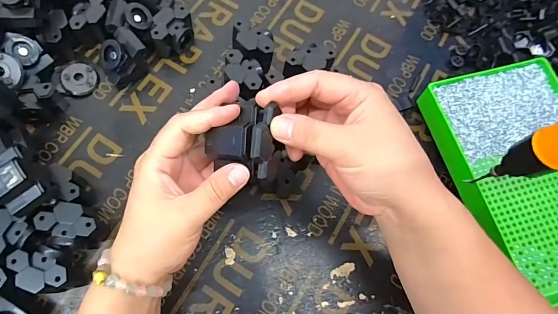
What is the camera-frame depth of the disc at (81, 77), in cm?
41.8
